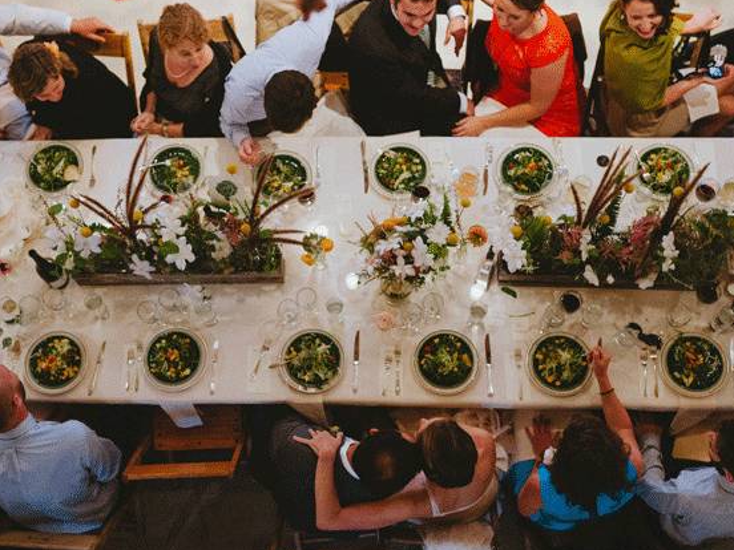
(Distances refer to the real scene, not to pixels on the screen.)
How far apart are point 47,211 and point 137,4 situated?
2344 mm

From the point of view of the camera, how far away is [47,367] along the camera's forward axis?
2762mm

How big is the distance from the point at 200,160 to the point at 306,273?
0.75m

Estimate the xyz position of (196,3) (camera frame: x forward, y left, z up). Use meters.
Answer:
(4.71, 1.16, 1.85)

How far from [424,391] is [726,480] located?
3.67ft

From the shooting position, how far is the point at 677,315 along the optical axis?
283 centimetres

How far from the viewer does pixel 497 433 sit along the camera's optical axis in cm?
293

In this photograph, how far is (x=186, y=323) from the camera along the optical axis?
2849 mm

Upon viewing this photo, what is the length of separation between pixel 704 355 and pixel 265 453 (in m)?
1.81

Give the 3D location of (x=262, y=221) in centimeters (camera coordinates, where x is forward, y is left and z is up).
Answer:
(284, 43, 22)

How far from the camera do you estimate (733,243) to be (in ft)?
9.00

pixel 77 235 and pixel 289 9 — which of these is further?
pixel 289 9

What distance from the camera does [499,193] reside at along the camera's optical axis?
3.07m

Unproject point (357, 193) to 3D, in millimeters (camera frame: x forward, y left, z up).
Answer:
(3068, 45, 357)

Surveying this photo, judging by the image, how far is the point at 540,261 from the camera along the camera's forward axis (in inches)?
111

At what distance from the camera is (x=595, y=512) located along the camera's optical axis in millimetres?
2552

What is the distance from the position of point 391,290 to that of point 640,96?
1.59 meters

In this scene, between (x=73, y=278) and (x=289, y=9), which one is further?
(x=289, y=9)

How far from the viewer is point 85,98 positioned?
333cm

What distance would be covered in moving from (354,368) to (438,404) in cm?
36
